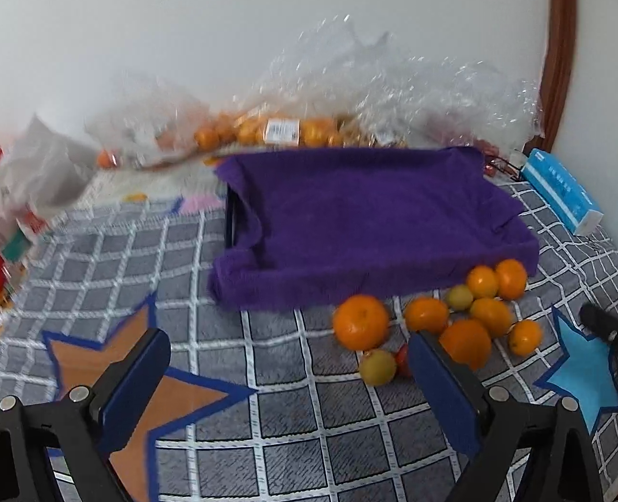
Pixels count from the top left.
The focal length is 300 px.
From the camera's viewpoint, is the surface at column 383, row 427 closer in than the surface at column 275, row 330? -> yes
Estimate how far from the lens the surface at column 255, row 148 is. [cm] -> about 44.0 centimetres
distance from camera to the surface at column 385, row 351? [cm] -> about 19.0 centimetres
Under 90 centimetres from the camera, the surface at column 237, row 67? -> yes
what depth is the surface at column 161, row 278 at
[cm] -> about 24.5 centimetres
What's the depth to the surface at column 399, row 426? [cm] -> about 16.3 centimetres
